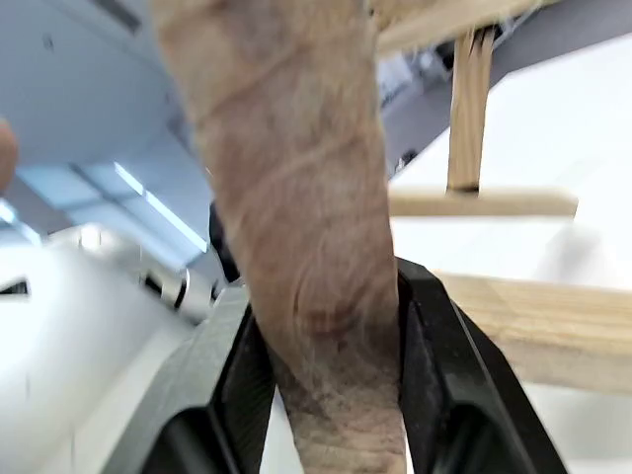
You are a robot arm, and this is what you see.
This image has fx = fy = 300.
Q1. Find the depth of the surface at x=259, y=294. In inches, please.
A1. 2.5 in

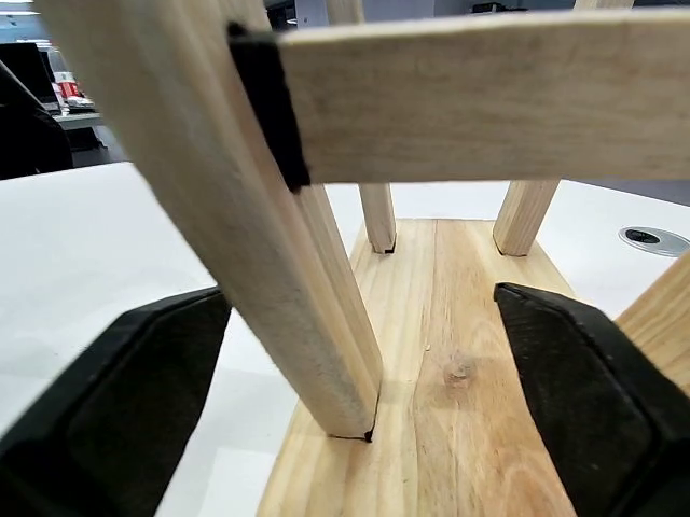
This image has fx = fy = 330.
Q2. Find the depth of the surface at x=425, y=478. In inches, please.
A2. 4.1 in

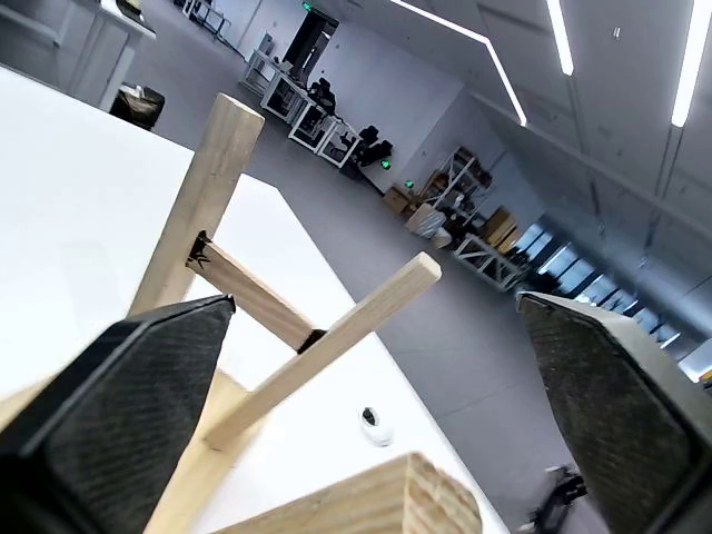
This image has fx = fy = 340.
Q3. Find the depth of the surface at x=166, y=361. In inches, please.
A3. 2.7 in

